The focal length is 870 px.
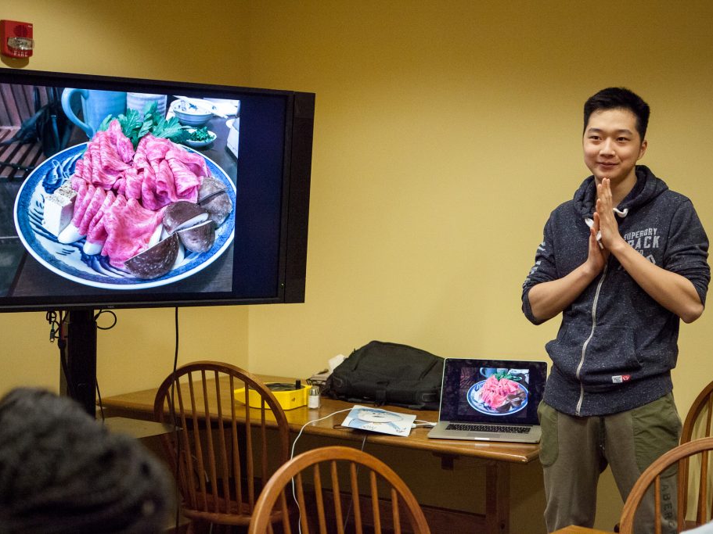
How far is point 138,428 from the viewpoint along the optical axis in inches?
122

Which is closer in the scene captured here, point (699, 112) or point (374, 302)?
point (699, 112)

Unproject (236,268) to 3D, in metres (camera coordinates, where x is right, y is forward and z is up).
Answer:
(-0.36, 2.59, 0.00)

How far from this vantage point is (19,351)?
126 inches

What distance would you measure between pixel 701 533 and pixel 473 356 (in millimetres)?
2435

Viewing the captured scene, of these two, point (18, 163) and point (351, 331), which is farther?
point (351, 331)

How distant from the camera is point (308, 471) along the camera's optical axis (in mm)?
4005

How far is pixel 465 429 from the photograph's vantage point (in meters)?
2.85

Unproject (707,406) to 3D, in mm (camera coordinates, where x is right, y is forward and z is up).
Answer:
(1238, 3034, -495)

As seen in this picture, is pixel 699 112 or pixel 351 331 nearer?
pixel 699 112

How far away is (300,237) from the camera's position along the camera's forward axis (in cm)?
267

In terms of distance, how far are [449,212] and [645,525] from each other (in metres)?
1.73

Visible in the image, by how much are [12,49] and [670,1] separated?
7.75 ft

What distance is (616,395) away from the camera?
2.23 meters

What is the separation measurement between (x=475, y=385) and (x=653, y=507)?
907 millimetres

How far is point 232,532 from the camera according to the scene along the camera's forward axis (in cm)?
365

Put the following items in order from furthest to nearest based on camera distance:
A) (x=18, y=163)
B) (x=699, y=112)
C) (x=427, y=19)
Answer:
(x=427, y=19)
(x=699, y=112)
(x=18, y=163)

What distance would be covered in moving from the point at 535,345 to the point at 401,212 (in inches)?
32.4

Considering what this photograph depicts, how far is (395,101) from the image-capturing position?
3738mm

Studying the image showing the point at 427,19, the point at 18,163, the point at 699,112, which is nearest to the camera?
the point at 18,163

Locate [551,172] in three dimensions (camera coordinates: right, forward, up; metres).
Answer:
(0.76, 3.37, 0.37)

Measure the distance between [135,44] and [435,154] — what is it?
1319mm

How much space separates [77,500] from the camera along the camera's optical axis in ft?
1.50
